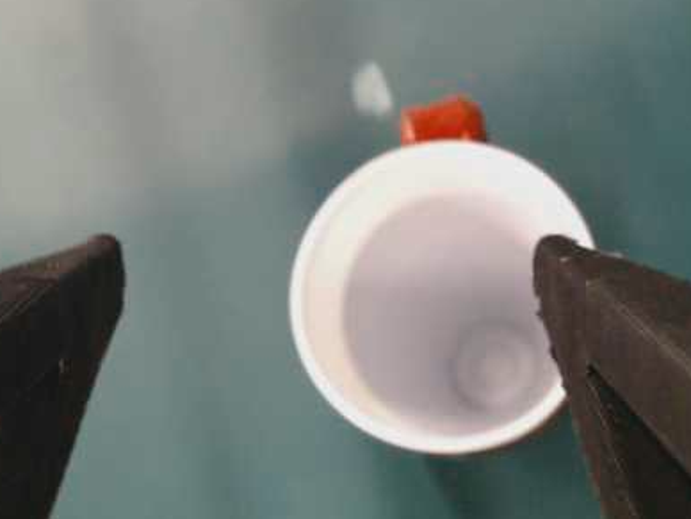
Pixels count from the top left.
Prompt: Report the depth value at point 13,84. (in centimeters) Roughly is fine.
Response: around 42 centimeters

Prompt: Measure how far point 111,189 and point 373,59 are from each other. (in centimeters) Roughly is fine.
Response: around 10 centimeters

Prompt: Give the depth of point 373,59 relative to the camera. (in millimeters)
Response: around 393 millimeters

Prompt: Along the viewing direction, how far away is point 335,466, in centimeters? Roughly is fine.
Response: around 36 centimeters

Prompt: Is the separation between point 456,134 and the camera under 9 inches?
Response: no

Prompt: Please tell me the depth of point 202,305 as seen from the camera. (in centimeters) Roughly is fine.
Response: around 39 centimeters

